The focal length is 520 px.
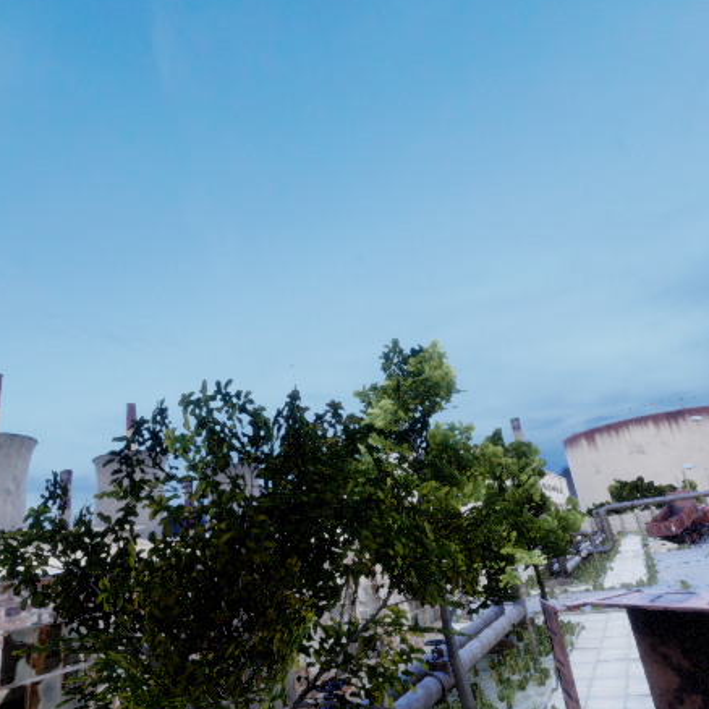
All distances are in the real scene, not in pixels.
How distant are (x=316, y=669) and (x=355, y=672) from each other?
10773 mm

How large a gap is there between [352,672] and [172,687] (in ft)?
7.23

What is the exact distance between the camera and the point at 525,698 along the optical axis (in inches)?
619

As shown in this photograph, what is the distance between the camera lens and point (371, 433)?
13.3m

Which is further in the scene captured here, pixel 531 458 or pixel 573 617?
pixel 573 617

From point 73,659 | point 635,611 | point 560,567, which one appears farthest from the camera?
point 560,567

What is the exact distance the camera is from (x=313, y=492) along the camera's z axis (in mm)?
6144

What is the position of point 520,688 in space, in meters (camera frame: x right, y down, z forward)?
(5.13, 10.39, 16.43)

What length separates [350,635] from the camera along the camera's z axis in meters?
6.90

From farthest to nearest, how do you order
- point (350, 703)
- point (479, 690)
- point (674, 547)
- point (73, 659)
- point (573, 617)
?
1. point (674, 547)
2. point (73, 659)
3. point (573, 617)
4. point (479, 690)
5. point (350, 703)

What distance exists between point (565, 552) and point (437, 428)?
597 inches

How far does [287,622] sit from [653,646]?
10.3 m

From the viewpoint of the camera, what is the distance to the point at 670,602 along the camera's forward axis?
9.51 meters

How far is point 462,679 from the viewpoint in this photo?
468 inches

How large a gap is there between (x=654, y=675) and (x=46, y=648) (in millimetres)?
11155

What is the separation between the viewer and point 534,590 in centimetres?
3956

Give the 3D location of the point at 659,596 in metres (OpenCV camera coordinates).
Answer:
(5.89, 4.70, 10.24)

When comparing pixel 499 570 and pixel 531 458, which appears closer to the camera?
pixel 499 570

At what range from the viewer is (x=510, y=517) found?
13.0 m

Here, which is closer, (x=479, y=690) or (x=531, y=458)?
(x=479, y=690)

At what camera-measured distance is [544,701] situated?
14.8m

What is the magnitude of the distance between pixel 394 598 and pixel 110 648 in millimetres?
15628

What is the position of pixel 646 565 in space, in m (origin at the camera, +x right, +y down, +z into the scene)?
(23.36, 17.01, 42.35)
